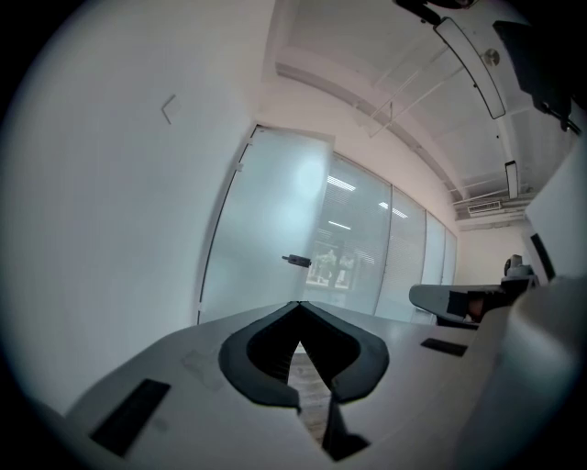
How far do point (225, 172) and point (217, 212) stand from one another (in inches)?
14.59

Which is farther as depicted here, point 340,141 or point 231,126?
point 340,141

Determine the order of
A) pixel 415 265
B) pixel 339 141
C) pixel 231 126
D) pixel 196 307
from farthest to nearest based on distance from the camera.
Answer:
pixel 415 265, pixel 339 141, pixel 196 307, pixel 231 126

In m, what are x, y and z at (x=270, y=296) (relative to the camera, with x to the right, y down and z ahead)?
(-0.252, 0.585, 1.243)

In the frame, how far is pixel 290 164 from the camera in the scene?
1.344 meters

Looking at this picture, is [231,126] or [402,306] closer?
[231,126]

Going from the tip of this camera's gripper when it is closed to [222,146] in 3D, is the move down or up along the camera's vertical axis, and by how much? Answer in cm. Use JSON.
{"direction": "up", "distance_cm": 71.2}

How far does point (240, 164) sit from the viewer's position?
121.9cm

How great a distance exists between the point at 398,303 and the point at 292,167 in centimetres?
239.2

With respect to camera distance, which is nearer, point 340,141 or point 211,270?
point 211,270

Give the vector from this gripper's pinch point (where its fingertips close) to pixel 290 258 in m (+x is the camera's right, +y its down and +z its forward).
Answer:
(-0.058, 0.138, 0.989)

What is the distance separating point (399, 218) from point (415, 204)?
599mm

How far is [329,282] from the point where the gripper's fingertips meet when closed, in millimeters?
1439

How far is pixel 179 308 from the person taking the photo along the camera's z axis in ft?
2.468

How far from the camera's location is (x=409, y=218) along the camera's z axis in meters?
1.852

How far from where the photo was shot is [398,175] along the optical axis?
1.838 meters

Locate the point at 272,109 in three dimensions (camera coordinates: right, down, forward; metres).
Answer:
(-0.282, -1.490, 1.308)

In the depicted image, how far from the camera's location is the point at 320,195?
55.75 inches

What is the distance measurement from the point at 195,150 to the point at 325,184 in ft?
3.952

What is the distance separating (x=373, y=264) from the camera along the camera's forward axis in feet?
5.246

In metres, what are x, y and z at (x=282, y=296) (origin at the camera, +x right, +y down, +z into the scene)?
(-0.141, 0.596, 1.274)

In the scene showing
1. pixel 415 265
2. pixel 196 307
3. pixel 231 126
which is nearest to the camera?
pixel 231 126

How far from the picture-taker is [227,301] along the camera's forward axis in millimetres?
1133

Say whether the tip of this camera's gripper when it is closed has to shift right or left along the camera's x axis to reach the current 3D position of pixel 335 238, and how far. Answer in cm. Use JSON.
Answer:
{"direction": "right", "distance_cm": 40.9}

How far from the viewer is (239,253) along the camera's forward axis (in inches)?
46.88

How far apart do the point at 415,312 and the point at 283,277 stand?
2.533 metres

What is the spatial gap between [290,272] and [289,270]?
2.1 centimetres
